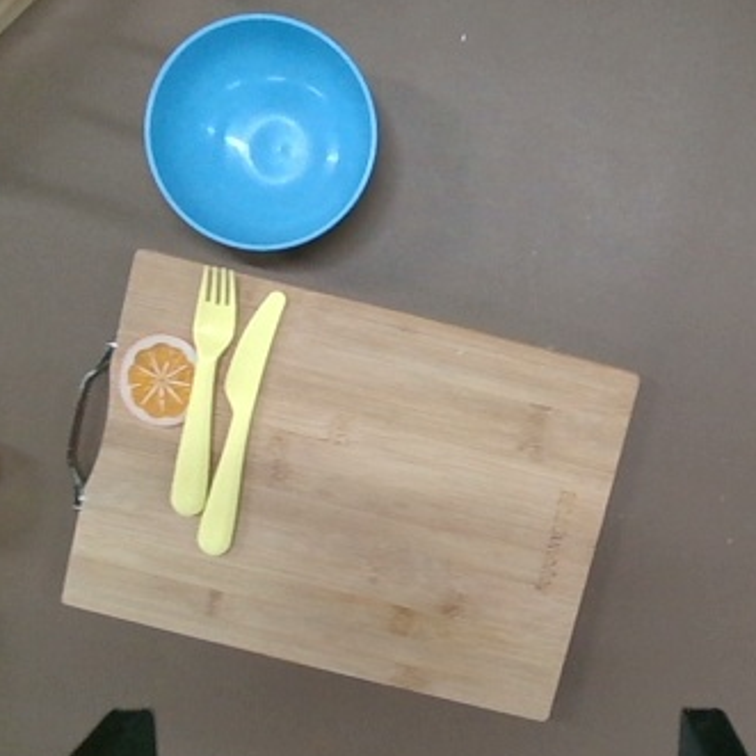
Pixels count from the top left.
[request] Width of the blue bowl at (263, 119) please. Answer in centimeters. Return JSON.
[reply] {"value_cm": 13.3}
[request] 6 centimeters: is the orange at (156, 373) wider than that? Return JSON.
[reply] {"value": false}
